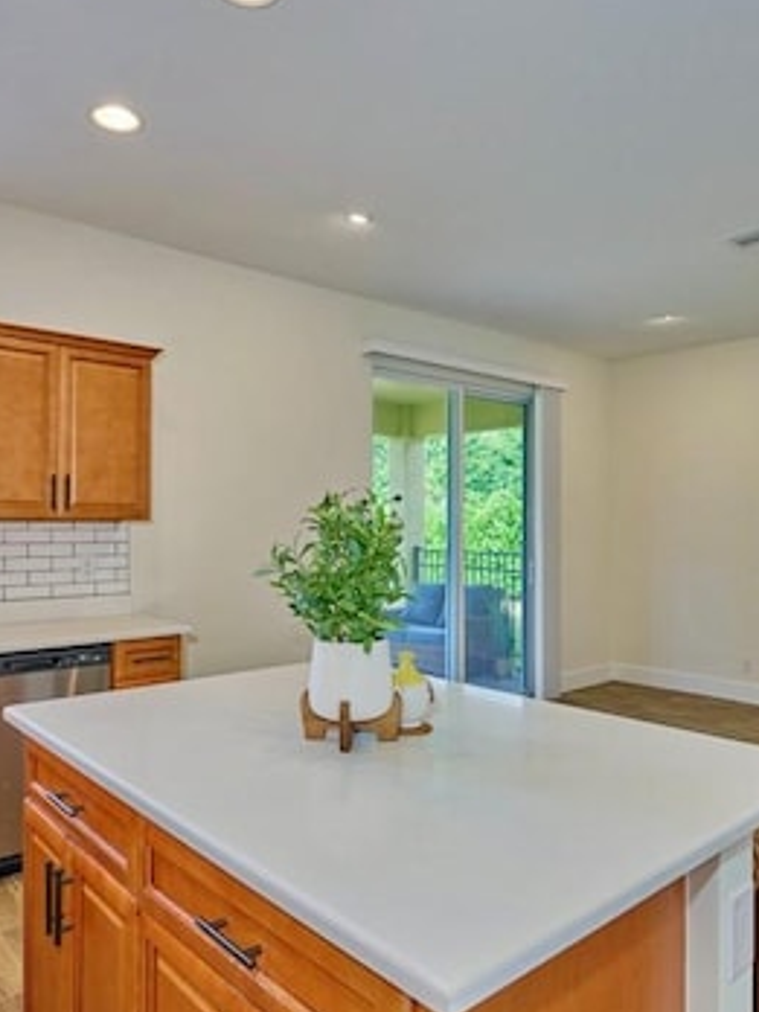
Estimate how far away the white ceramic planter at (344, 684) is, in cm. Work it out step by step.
Opposite edges: (305, 684), (394, 684)
Physical size ≈ 17.8 cm
Size in the image = 394 - 305 = 89 px
Focal length ≈ 770 px
Depth = focal length · physical size / size in the image = 770 · 17.8 / 89 = 154.0 cm
